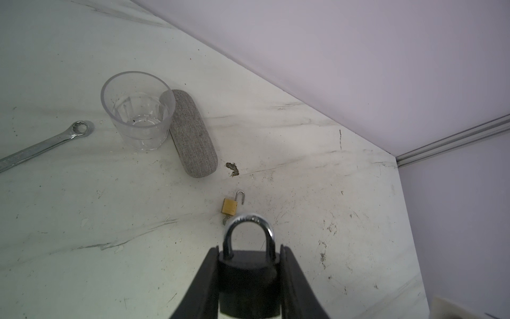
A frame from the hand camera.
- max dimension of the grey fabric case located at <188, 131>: 16 centimeters.
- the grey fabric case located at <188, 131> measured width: 6 centimeters.
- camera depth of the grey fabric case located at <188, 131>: 30 centimeters.
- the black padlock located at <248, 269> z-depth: 8 centimeters.
